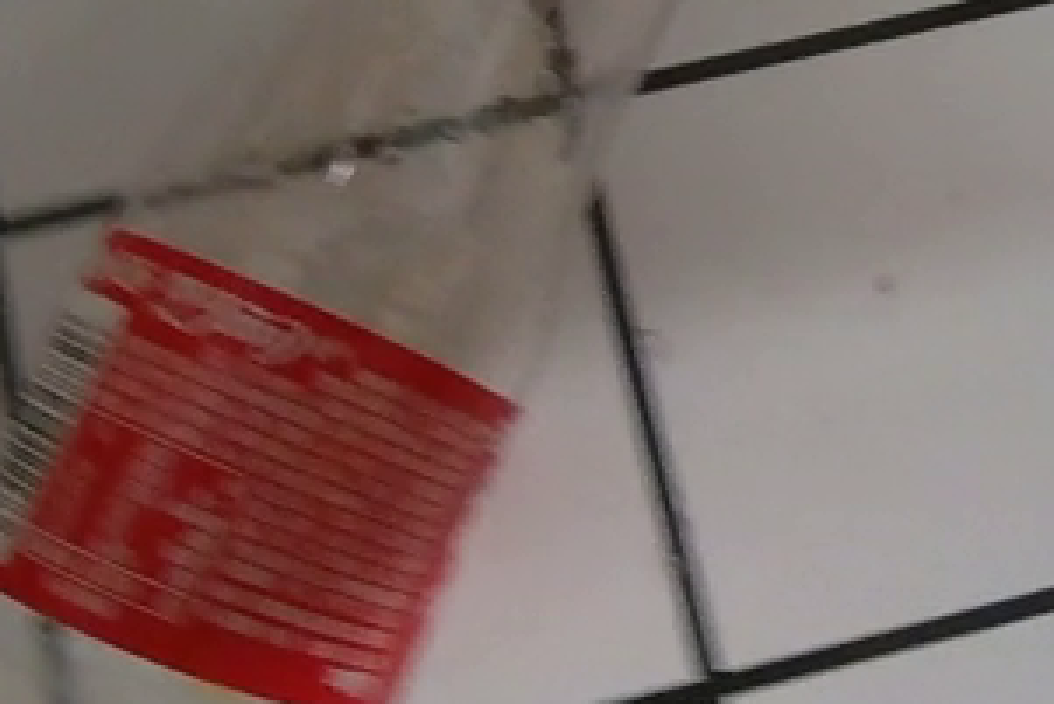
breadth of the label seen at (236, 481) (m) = 0.056
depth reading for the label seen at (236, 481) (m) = 0.163
